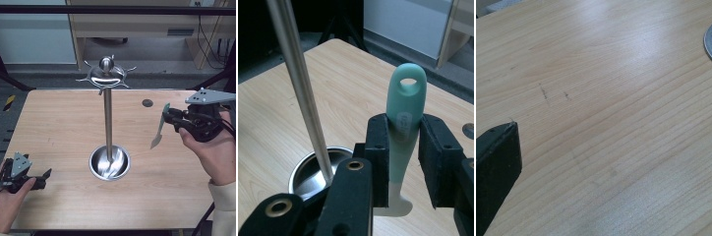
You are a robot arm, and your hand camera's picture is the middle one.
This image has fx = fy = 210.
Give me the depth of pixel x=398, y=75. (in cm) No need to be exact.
About 9 centimeters.
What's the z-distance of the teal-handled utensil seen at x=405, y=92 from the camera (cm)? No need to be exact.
About 9 centimeters.
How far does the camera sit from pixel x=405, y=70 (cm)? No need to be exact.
About 9 centimeters.
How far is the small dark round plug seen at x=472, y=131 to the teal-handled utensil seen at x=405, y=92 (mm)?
About 446 millimeters.
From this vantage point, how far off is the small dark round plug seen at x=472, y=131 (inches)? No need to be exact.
About 18 inches.
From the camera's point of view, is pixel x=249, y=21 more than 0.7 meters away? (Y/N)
Y.
